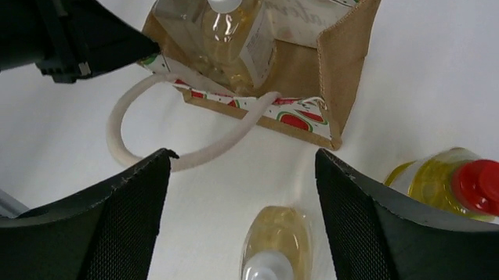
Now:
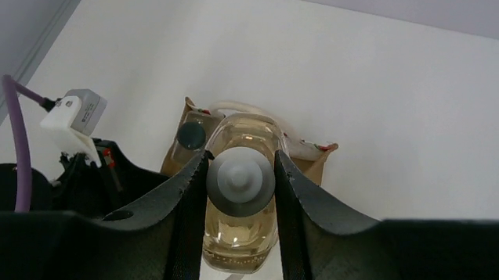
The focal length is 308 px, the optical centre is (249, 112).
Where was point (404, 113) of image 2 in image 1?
[487, 2]
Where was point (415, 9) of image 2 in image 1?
out of view
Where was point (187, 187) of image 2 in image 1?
on the gripper
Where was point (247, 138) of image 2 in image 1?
moved
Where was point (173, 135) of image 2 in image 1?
hidden
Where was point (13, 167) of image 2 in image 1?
moved
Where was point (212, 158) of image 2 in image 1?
on the gripper
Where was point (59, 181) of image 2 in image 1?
moved
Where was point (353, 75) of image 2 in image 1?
out of view
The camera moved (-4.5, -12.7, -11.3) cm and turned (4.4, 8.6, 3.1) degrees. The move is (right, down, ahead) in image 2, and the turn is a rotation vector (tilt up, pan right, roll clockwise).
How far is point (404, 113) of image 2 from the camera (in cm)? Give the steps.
Match in image 1: (487, 2)
Lens distortion: small
With the camera's turn undone = (487, 2) rotated by (-4.4, -8.6, -3.1) degrees = (411, 27)
Disparity in y = 27 − 113 = -86 px
Pixels from centre = 27 − 112 = -85 px
Depth = (focal length × move down − pixels from centre × move ahead) / disparity = (308 × (-12.7) − (-85) × (-11.3)) / (-86) = (-3911.6 − 960.5) / (-86) = -4872.1 / (-86) = 56.7 cm
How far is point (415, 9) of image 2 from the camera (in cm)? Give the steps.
Match in image 1: out of view, so can't triangulate
Estimated depth ≈ 58.7 cm
